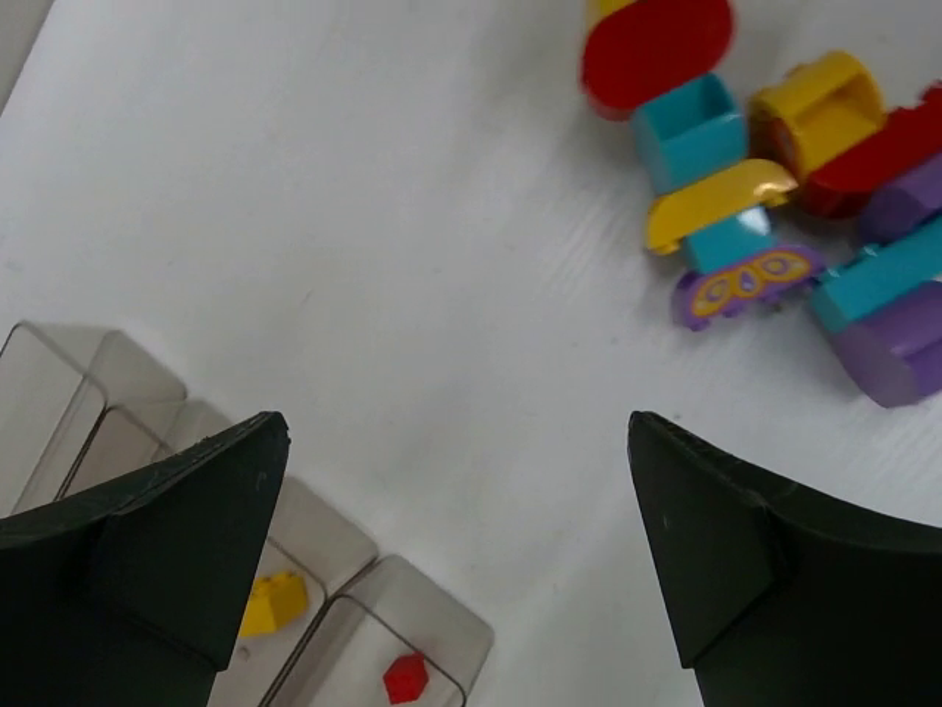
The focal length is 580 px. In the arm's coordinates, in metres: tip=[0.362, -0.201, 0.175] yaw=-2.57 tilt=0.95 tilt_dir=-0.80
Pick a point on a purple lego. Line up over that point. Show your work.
Purple lego: at (907, 199)
Where the gripper would land: (548, 402)
Gap right in the picture ~ 0.143 m
Gap up in the picture ~ 0.076 m
Picture right, in the arm's axes = (cos(yaw), sin(yaw)) = (cos(-2.57), sin(-2.57)) = (-0.841, -0.541)
Picture up, in the arm's axes = (-sin(yaw), cos(yaw)) = (0.541, -0.841)
Move = gap right * picture right + gap up * picture up = 0.143 * (-0.841, -0.541) + 0.076 * (0.541, -0.841) = (-0.079, -0.141) m
Goal = tip + move = (0.362, -0.201) + (-0.079, -0.141) = (0.283, -0.342) m
Distance to move = sqrt((-0.079)**2 + (-0.141)**2) = 0.162 m
Lined up already (within 0.02 m)? 0.162 >= 0.02, so no
